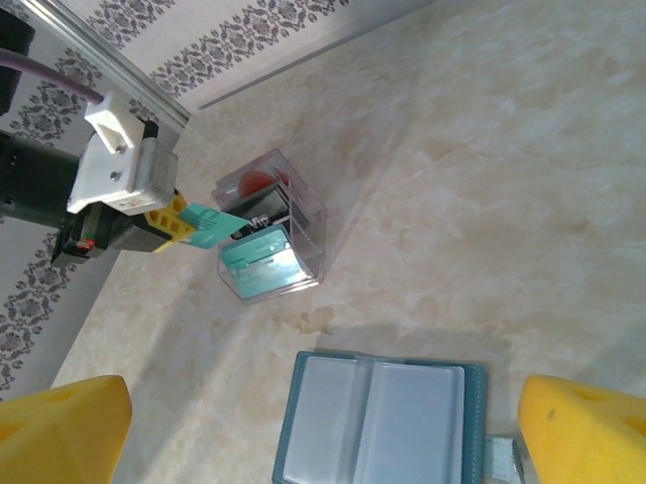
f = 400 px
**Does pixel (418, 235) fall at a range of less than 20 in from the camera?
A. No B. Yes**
B.

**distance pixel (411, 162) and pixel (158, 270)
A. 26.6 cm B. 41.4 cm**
B.

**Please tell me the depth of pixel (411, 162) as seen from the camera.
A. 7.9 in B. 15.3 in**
B.

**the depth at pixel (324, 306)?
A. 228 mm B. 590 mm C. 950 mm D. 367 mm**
D.

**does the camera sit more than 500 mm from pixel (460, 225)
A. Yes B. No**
B.

